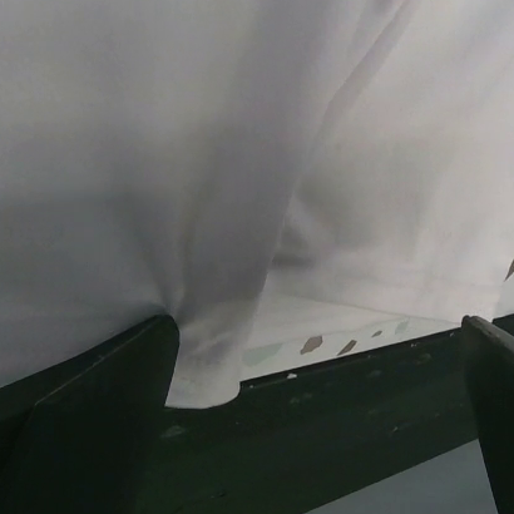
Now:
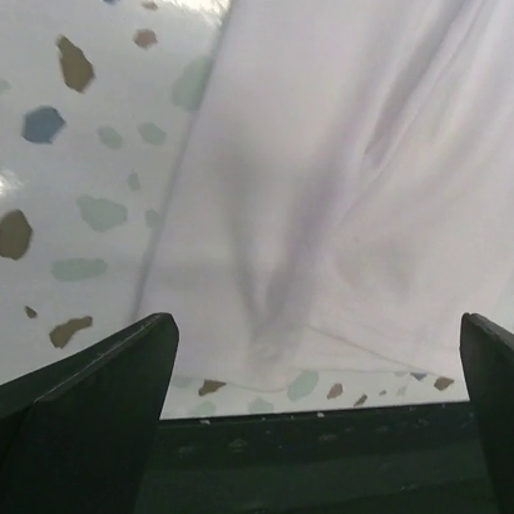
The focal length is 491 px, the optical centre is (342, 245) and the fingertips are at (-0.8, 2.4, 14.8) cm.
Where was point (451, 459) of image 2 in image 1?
[454, 387]
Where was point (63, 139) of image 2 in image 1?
out of view
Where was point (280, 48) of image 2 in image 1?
out of view
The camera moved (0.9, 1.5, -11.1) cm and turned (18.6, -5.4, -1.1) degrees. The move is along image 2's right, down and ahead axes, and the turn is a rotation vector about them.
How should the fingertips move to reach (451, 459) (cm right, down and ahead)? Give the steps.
Match in image 1: (454, 387)
Lens distortion: small
Without the rotation = (454, 387) rotated by (-18.6, 5.4, 1.1) degrees = (523, 597)
Shift in y = 597 − 459 = 138 px
Pixels from centre = 597 − 245 = 352 px
Depth = (focal length × move down − pixels from centre × move ahead) / shift = (491 × 1.5 − 352 × (-11.1)) / 138 = (736.5 − (-3907.2)) / 138 = 4643.7 / 138 = 33.6 cm
Right of the camera ≈ 7.6 cm
Down from the camera ≈ 14.8 cm
From the fingertips = (right, down, depth) − fingertips = (7.6, 14.8, 33.6) − (-0.8, 2.4, 14.8) = (8.4, 12.4, 18.8) cm
Is that point where the fingertips would close? no
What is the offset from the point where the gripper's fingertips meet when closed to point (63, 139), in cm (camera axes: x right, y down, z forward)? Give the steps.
Match in image 1: out of view, so can't triangulate
Depth ≈ 19.0 cm
Right of the camera ≈ -11.0 cm
Down from the camera ≈ -4.2 cm
From the fingertips = (right, down, depth) − fingertips = (-11.0, -4.2, 19.0) − (-0.8, 2.4, 14.8) = (-10.2, -6.6, 4.2) cm
Is that point where the fingertips would close? no
